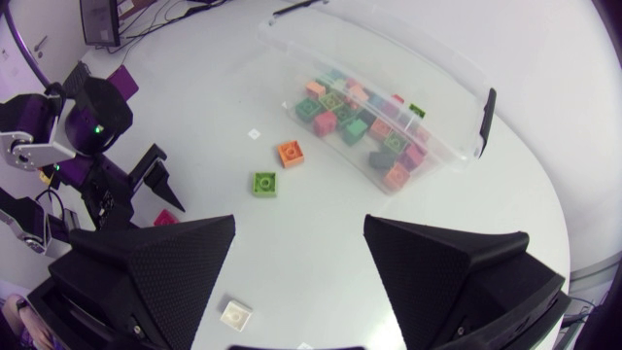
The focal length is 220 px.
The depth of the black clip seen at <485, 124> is 15.8 centimeters.
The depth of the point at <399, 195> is 31.7 centimeters.
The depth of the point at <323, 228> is 29.6 centimeters.
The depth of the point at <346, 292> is 25.6 centimeters.
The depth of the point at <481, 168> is 33.6 centimeters.
